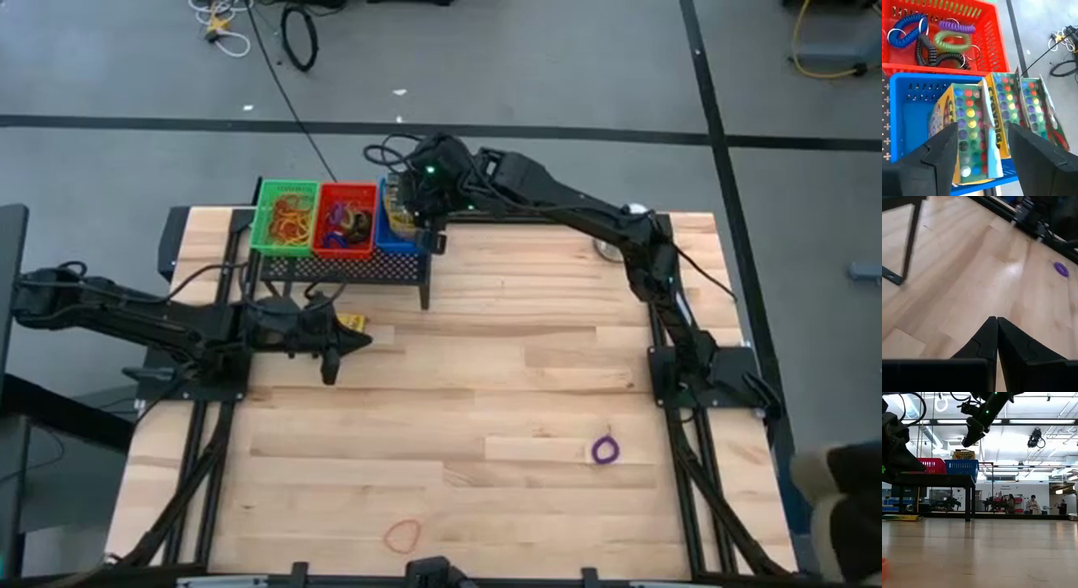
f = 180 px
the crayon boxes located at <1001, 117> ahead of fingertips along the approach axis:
3.3 cm
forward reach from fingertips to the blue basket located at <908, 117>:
9.1 cm
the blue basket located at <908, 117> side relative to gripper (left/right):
left
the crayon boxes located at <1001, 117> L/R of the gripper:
right
